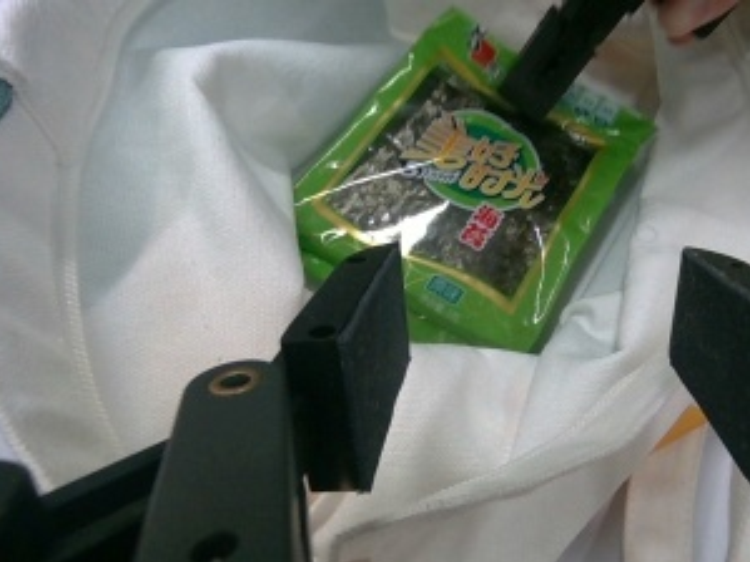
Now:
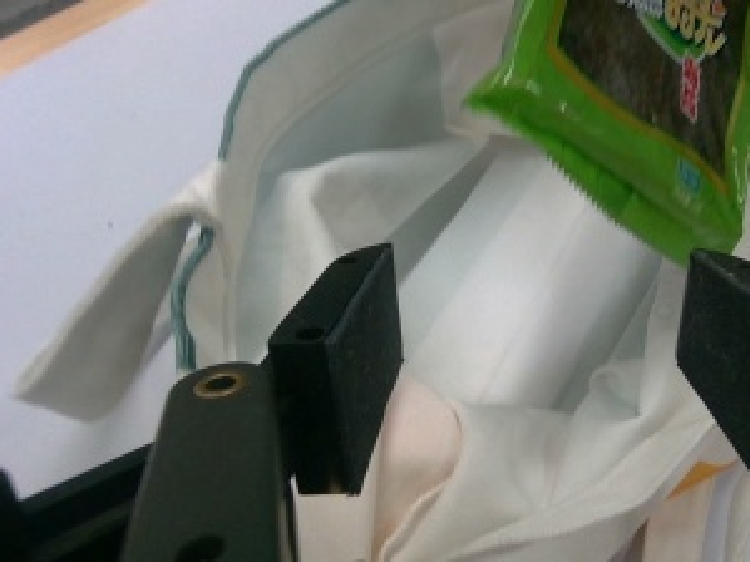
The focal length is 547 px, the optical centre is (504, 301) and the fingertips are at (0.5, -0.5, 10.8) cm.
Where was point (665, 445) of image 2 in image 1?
[650, 380]
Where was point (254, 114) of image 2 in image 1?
out of view
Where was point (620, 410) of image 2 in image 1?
[596, 347]
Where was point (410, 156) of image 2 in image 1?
[339, 52]
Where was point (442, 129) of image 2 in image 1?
[384, 29]
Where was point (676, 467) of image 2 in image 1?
[662, 406]
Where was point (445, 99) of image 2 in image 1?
[388, 4]
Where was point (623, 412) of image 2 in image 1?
[599, 349]
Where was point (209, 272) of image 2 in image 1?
[24, 152]
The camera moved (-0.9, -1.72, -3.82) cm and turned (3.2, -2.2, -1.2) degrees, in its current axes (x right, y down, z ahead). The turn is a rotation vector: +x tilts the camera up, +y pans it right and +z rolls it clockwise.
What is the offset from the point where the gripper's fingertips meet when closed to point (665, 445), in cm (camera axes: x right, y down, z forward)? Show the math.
Same point in image 1: (650, 380)
Lens distortion: small
Corrected for the turn = (650, 380) rotated by (-3.2, 2.2, 1.2) degrees = (672, 416)
Parallax in y = 416 - 445 = -29 px
Pixels from centre = 416 - 301 = 115 px
Depth = (focal length * move down - pixels from centre * move ahead) / parallax = (547 * (-1.72) - 115 * (-3.82)) / (-29) = (-940.84 - (-439.3)) / (-29) = -501.54 / (-29) = 17.3 cm
Right of the camera = (x - centre x) * depth / focal length = (665 - 504) * 17.3 / 547 = 5.1 cm
Down from the camera = (y - centre y) * depth / focal length = (445 - 301) * 17.3 / 547 = 4.6 cm
From the fingertips = (right, down, depth) - fingertips = (5.1, 4.6, 17.3) - (0.5, -0.5, 10.8) = (4.6, 5.1, 6.5) cm
Is that point where the fingertips would close? no
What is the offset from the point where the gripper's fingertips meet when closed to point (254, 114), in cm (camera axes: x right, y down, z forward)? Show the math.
Same point in image 1: out of view, so can't triangulate
Estimated depth ~ 17.8 cm
Right of the camera = (x - centre x) * depth / focal length = (254 - 504) * 17.8 / 547 = -8.1 cm
Down from the camera = (y - centre y) * depth / focal length = (114 - 301) * 17.8 / 547 = -6.1 cm
From the fingertips = (right, down, depth) - fingertips = (-8.1, -6.1, 17.8) - (0.5, -0.5, 10.8) = (-8.6, -5.6, 7.0) cm
Is that point where the fingertips would close? no
